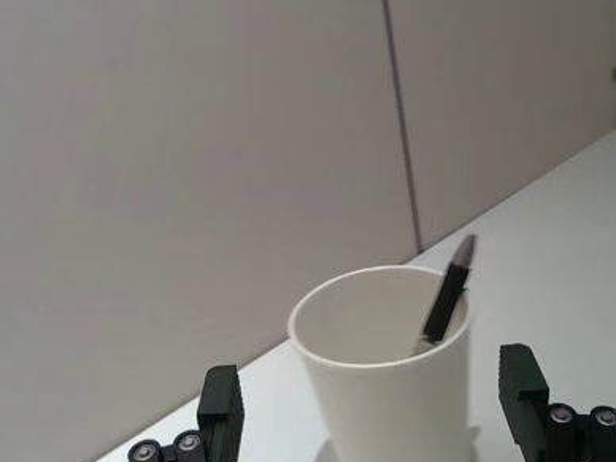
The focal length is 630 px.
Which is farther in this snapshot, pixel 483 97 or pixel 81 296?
pixel 483 97

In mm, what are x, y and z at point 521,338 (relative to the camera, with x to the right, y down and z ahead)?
(148, 74, 432)

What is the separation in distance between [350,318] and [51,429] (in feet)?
0.655

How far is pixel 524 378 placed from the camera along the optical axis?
0.506ft

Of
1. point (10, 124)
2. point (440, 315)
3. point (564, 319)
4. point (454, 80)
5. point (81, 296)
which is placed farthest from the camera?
point (454, 80)

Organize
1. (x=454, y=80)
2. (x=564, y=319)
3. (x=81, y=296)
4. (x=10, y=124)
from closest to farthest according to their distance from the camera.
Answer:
(x=10, y=124) < (x=81, y=296) < (x=564, y=319) < (x=454, y=80)

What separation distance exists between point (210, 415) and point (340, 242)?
365mm

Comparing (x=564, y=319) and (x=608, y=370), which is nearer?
(x=608, y=370)

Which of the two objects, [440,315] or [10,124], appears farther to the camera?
[10,124]

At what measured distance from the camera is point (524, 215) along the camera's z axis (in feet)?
2.009

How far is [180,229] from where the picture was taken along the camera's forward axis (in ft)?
1.367

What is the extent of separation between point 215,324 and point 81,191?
0.138 meters

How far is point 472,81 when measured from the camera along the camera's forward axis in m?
0.581

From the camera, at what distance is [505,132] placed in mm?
637

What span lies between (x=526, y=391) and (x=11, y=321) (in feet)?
0.995

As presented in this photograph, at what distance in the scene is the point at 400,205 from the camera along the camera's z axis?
1.815 feet

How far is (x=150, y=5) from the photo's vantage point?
36.8 cm

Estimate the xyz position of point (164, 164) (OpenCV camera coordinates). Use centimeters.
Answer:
(-9.0, -4.3, 39.9)

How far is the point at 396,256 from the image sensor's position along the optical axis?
0.564 m

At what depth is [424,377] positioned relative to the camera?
27.5 cm

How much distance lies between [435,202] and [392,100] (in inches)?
4.62

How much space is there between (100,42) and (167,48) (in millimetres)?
41

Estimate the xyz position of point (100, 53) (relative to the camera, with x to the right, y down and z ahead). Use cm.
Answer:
(-11.9, -10.2, 35.7)
